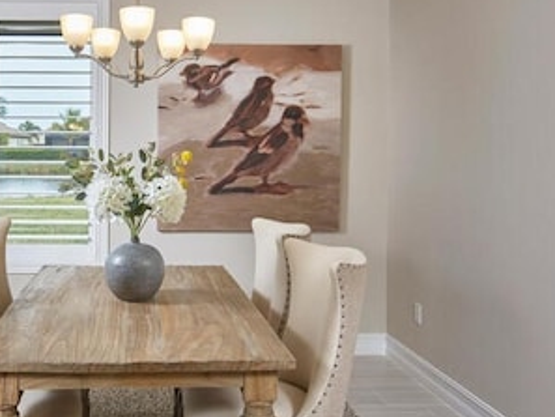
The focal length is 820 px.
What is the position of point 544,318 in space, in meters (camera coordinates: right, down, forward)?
(1.09, 0.46, 3.55)

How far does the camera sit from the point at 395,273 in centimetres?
544

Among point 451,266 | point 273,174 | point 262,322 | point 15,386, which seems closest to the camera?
point 15,386

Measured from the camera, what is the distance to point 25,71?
16.8ft

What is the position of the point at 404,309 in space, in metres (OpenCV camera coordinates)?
(0.79, 0.64, 5.29)

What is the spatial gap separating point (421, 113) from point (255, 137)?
1.06 metres

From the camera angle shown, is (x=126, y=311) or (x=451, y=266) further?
(x=451, y=266)

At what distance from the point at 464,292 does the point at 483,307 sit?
242 mm

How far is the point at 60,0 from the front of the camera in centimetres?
517

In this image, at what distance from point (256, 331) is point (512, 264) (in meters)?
1.65

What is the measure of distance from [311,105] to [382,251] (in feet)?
3.52

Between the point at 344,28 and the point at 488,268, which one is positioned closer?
the point at 488,268

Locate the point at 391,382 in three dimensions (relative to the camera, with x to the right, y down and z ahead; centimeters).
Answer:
(66, 103, 489)

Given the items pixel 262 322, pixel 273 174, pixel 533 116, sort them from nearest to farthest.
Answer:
pixel 262 322 → pixel 533 116 → pixel 273 174

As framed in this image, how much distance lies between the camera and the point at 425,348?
16.2ft

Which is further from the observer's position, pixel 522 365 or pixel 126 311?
pixel 522 365

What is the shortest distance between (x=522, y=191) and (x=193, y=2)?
8.36ft

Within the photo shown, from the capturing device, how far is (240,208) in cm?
537

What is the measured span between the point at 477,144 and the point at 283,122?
1.52 m

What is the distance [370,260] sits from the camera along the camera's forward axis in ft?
18.3

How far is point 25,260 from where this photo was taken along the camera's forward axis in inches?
204

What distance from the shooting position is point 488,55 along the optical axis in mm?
4136

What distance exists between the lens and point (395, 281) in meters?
5.44
